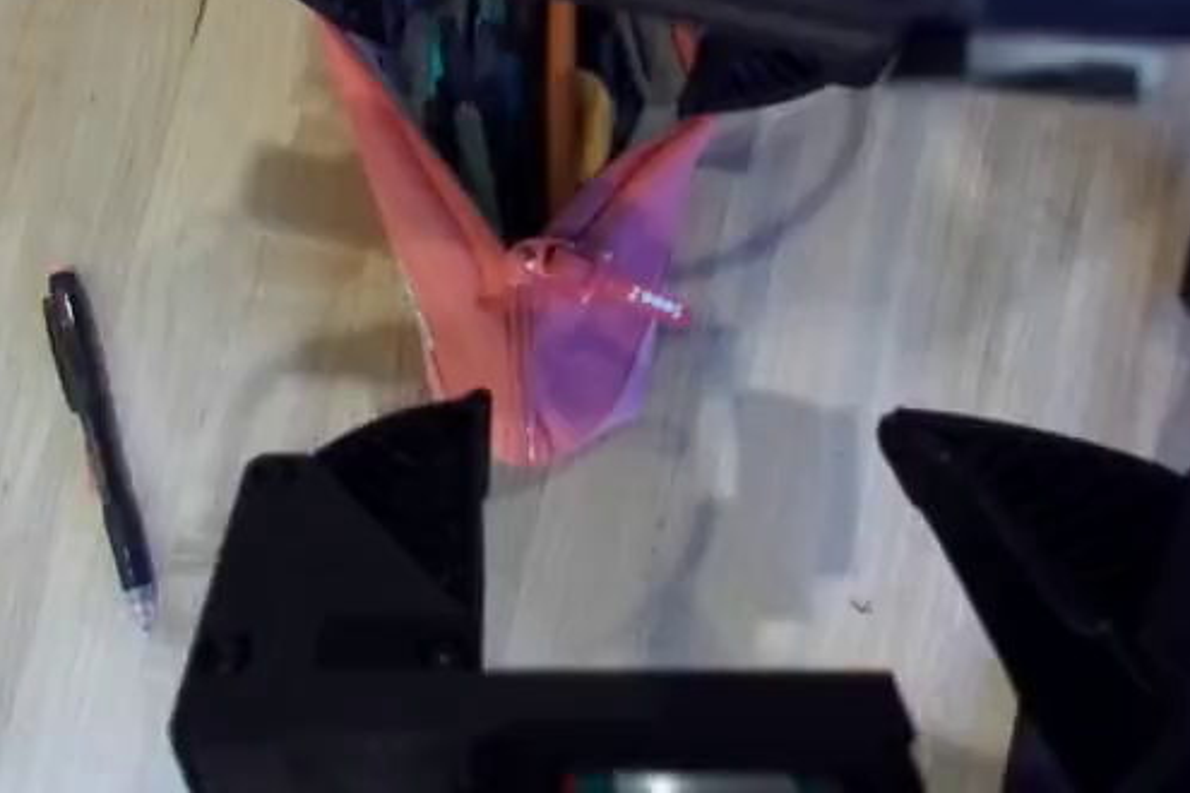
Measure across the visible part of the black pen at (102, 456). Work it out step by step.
Physical size ≈ 14.4 cm
Endpoints: (57, 272), (146, 629)
Apparent size = √((146 - 57)² + (629 - 272)²) = 368 px
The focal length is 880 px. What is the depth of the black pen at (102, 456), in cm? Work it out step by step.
Depth = focal length × physical size / apparent size = 880 × 14.4 / 368 = 34.4 cm
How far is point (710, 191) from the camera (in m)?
0.35
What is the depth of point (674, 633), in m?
0.34
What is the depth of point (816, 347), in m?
0.35
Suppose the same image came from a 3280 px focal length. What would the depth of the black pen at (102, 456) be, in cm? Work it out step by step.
Depth = focal length × physical size / apparent size = 3280 × 14.4 / 368 = 128.3 cm
